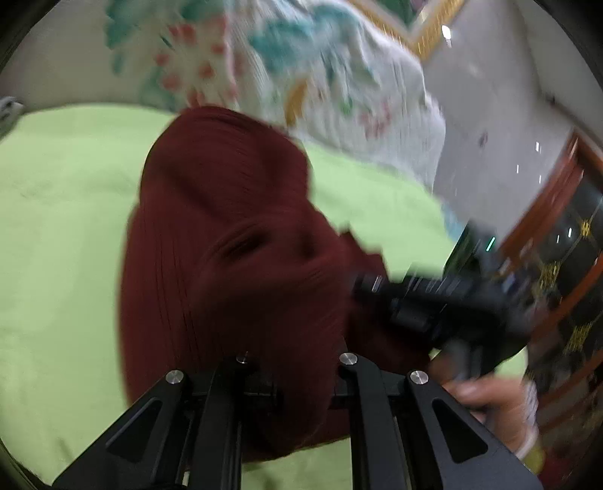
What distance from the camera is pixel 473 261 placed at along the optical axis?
0.162 m

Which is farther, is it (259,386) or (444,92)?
(444,92)

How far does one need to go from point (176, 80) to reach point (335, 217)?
1.225 ft

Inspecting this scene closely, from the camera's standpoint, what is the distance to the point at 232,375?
0.228 ft

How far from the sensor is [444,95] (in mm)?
679

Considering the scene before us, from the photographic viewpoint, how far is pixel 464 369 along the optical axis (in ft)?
0.423

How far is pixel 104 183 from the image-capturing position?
0.667ft

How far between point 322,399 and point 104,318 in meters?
0.175

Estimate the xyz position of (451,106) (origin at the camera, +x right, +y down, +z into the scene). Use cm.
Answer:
(71.4, -68.0, 73.2)

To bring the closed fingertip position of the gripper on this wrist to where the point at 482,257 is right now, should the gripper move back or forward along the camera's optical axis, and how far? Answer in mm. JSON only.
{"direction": "forward", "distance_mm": 23}

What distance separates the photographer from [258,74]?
13.12 inches

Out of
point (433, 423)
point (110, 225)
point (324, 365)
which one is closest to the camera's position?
point (433, 423)

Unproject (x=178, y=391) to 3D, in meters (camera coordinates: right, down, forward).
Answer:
(-0.038, 0.044, 0.058)

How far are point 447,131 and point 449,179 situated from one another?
14.17 inches

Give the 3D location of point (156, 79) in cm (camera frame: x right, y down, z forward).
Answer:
(-24.0, -30.1, 26.0)

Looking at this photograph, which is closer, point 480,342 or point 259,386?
point 259,386

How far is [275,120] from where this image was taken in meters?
0.415

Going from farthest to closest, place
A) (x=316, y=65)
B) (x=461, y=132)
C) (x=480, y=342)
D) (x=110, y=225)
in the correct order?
(x=461, y=132) → (x=316, y=65) → (x=110, y=225) → (x=480, y=342)

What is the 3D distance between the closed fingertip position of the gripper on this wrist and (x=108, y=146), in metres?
0.339

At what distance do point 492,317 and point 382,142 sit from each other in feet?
1.927

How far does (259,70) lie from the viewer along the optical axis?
1.074 feet

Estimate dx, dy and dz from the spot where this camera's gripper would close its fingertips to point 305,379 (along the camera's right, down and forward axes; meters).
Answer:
(0.003, 0.004, -0.064)

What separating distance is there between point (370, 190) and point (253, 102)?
0.313 metres

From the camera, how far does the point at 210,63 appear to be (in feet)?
0.911

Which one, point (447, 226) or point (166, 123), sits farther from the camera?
point (447, 226)

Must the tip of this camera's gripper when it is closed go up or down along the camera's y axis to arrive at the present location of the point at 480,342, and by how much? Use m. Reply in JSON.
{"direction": "down", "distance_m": 0.032}

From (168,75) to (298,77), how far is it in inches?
10.00
